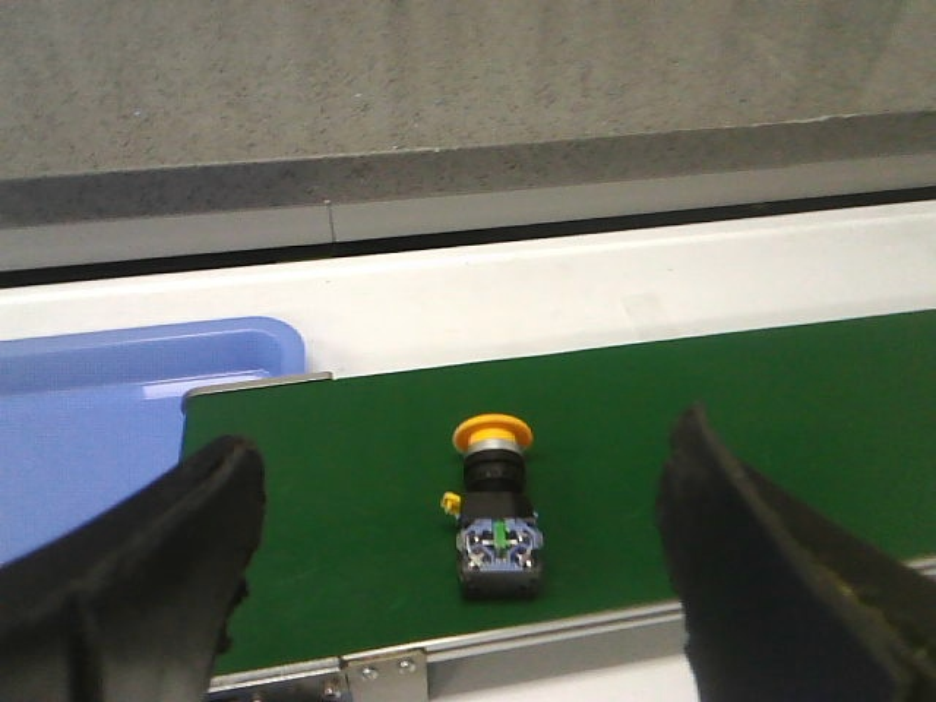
<question>Determine the left-right offset of the blue tray located at column 130, row 394 from the fingertips. Report lengths in cm.</question>
<answer>left 21.0</answer>
<question>how far to the button located at column 496, row 505 from the fingertips
Report lengths in cm. Digits only.</question>
<answer>20.3</answer>
<question>How much approach distance remains between the fingertips and the blue tray located at column 130, row 394? Report lengths in cm. Digits only.</question>
<answer>32.2</answer>
